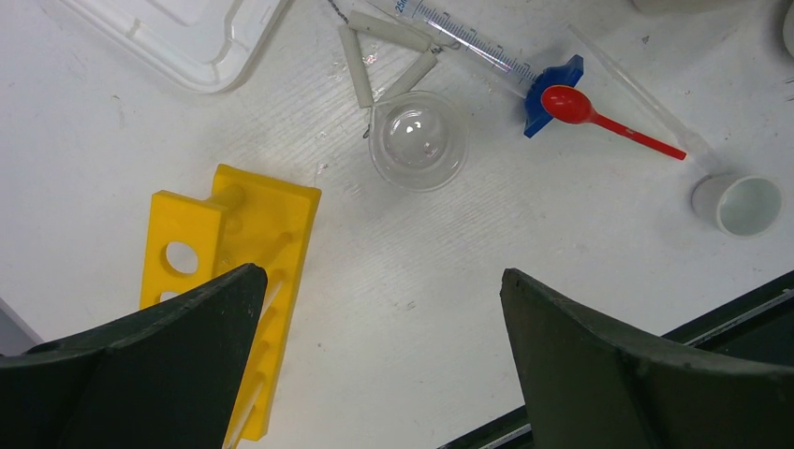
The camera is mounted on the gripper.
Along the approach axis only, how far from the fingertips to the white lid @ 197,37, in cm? Around 19.4cm
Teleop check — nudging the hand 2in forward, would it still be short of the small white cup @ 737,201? Yes
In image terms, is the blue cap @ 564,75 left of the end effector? No
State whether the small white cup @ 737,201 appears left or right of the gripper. Right
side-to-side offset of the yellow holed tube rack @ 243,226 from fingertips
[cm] Left: 11.0cm
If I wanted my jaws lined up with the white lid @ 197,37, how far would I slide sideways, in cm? Left: 13.3cm
